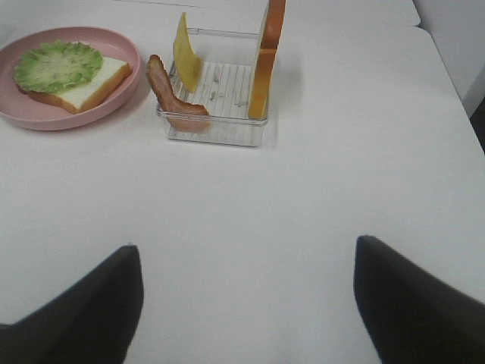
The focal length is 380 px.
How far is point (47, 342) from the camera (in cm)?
6.9
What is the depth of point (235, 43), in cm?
57.0
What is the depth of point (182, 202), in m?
0.412
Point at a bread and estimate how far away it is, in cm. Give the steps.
Position in the image: (79, 98)
Edge pixels: (50, 104), (130, 67)
Span in pixels = √((130 - 50)² + (104 - 67)²) = 88 px
Actual span ≈ 11.5 cm
Distance from the camera = focal length · actual span / span in pixels = 380 · 11.5 / 88 = 49.7 cm
